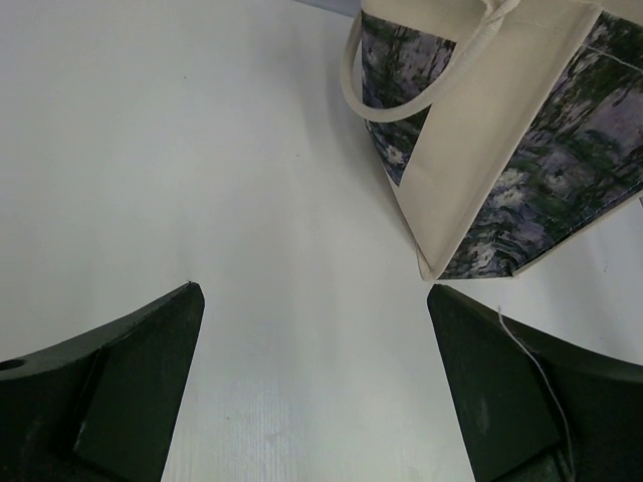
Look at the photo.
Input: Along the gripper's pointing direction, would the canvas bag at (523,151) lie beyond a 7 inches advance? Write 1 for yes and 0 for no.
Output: 1
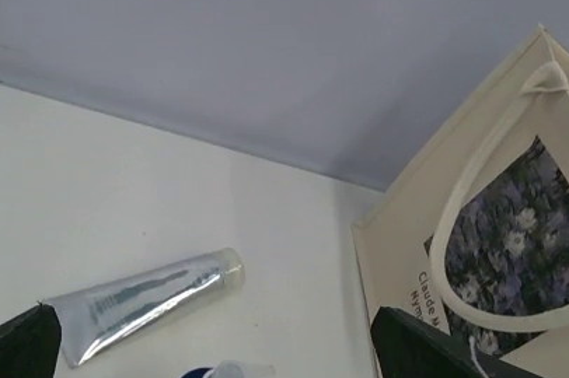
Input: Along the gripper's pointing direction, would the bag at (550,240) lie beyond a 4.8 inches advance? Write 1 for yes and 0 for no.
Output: 1
